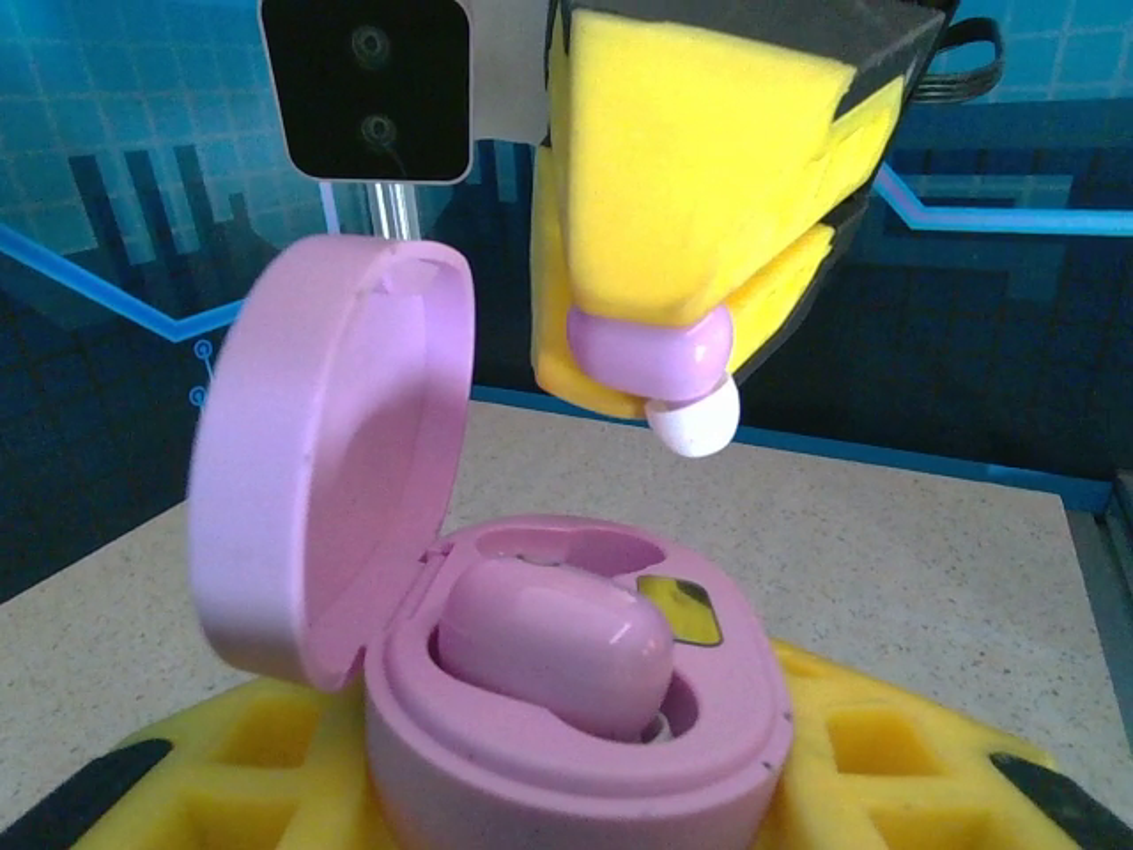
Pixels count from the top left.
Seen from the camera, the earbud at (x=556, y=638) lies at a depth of 6.4 cm.
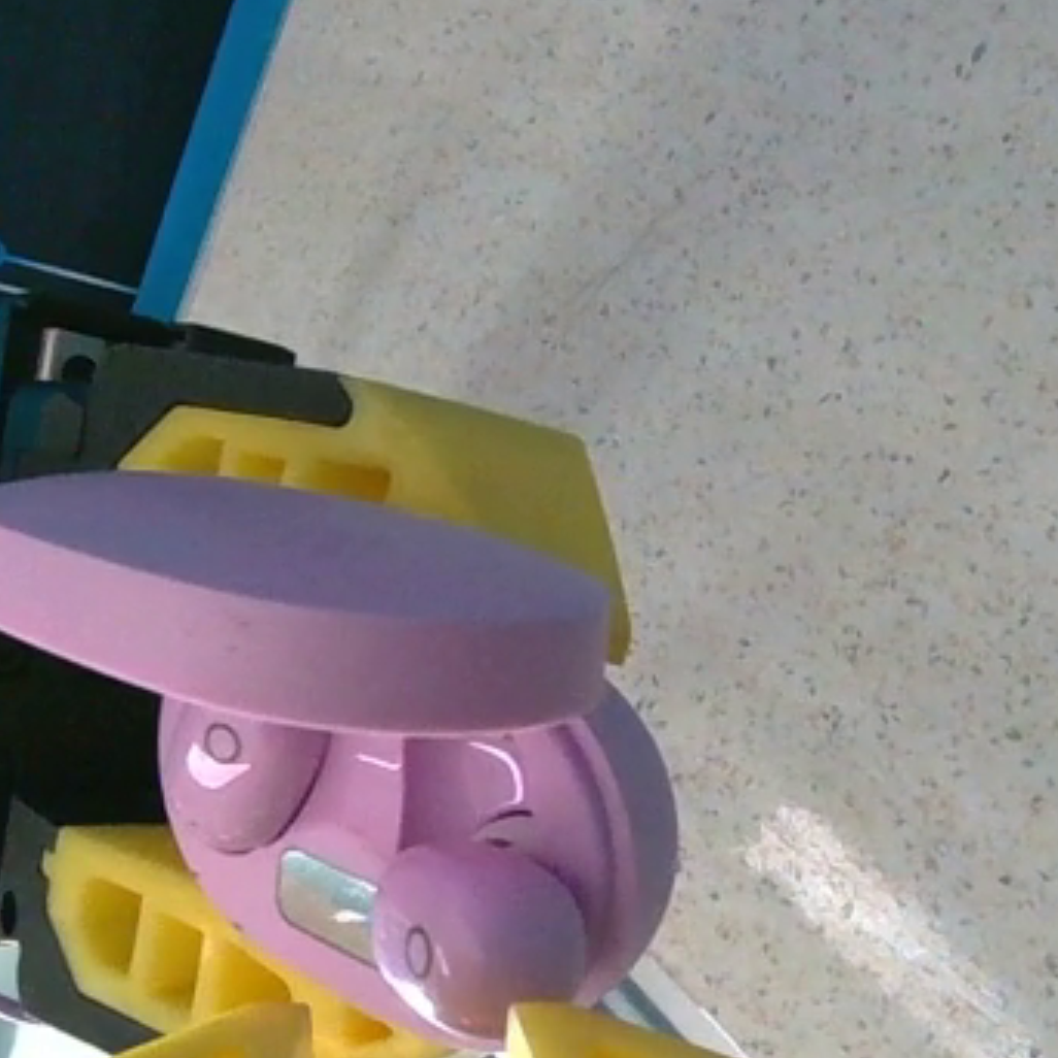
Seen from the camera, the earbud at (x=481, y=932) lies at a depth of 10.0 cm.
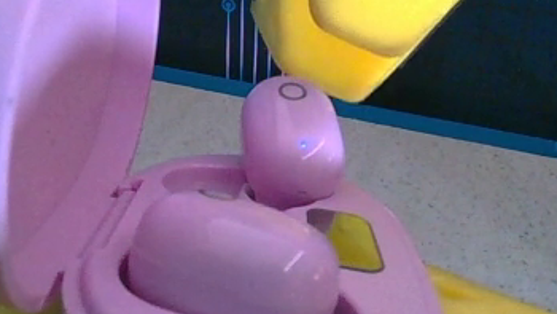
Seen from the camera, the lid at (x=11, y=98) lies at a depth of 5.7 cm.
